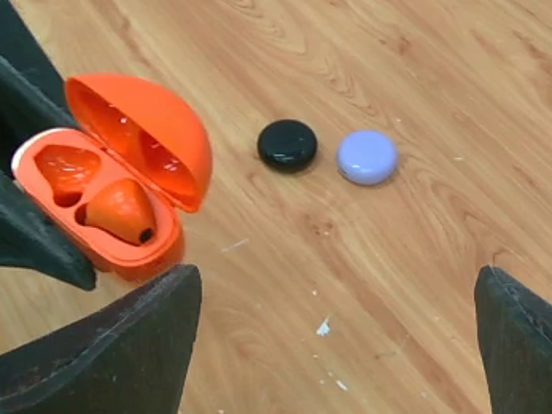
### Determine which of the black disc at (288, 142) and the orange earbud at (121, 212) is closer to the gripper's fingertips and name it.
orange earbud

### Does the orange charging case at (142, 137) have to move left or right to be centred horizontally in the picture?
right

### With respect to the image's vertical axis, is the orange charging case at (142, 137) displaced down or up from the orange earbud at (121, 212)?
up

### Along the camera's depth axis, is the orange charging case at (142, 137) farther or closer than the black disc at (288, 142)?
closer

